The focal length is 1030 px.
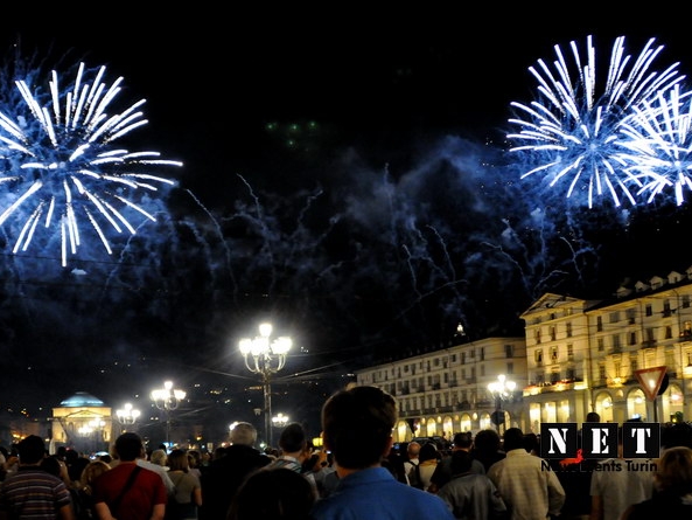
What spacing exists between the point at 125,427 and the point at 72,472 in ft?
176

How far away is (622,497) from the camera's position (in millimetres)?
9992

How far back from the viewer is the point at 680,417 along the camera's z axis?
97.8 ft

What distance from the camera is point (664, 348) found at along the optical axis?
251ft

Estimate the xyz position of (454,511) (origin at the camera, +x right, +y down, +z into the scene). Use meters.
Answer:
(0.90, 2.09, 8.63)

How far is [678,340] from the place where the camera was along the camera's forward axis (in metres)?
74.8

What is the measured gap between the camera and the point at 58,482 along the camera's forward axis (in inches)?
343

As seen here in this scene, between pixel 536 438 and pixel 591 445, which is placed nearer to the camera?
pixel 591 445

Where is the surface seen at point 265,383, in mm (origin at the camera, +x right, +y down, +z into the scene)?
(-2301, 3531, 29331)

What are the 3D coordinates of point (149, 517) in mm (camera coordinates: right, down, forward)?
(-1797, 2354, 9373)

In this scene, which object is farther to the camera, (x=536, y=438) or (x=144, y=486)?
(x=536, y=438)

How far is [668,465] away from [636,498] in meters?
3.81

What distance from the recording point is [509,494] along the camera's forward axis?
9.77 meters

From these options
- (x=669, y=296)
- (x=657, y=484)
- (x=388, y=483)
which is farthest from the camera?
(x=669, y=296)

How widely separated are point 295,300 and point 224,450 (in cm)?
3793

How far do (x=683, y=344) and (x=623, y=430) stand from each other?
67.3 metres

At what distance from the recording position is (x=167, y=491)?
11855mm

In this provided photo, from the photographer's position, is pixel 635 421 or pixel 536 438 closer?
pixel 635 421

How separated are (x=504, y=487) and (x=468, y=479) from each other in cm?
116

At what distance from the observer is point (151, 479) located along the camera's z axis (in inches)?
370

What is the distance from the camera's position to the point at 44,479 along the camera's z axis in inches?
340

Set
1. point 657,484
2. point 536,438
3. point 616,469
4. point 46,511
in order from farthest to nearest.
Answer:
1. point 536,438
2. point 616,469
3. point 46,511
4. point 657,484

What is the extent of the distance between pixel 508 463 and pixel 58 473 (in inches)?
208
